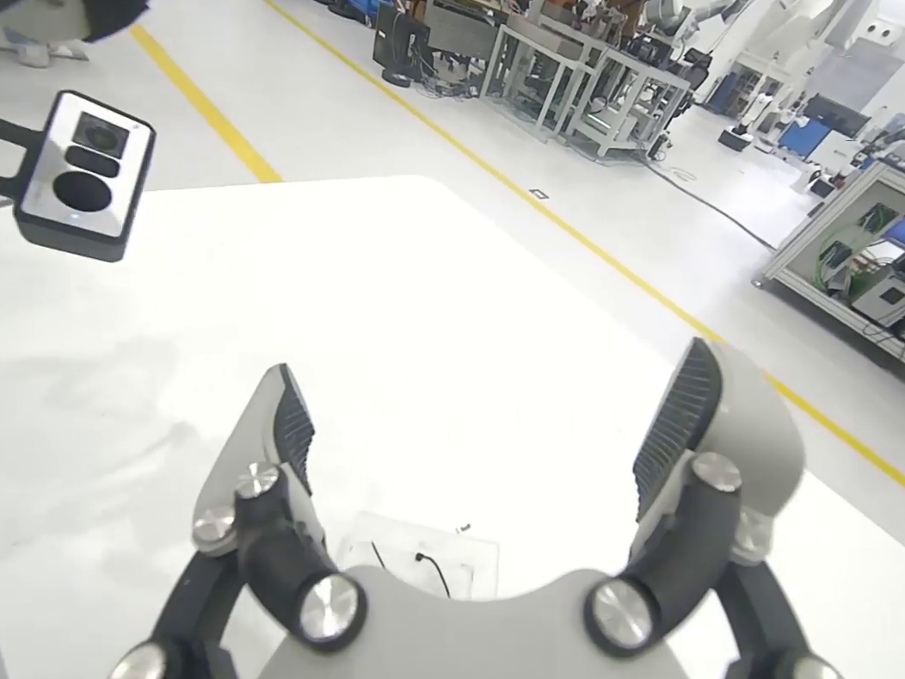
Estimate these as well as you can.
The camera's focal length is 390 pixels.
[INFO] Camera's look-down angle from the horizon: 43°
